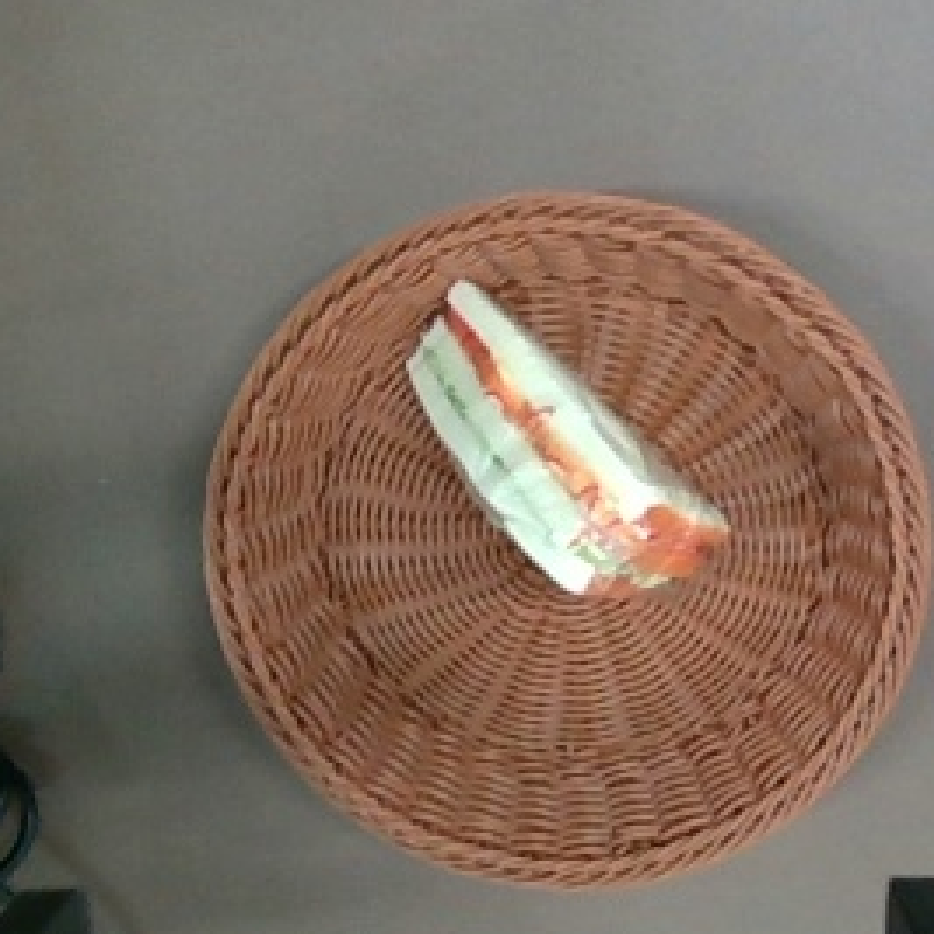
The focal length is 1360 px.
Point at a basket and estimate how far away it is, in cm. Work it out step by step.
Pixel: (341, 704)
Endpoints: (208, 540), (928, 540)
Size in the image = 928 - 208 = 720 px
True size ≈ 29.2 cm
Depth = focal length × true size / size in the image = 1360 × 29.2 / 720 = 55.2 cm
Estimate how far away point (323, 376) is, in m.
0.55
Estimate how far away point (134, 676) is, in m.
0.62
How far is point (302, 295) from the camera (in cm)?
57.9
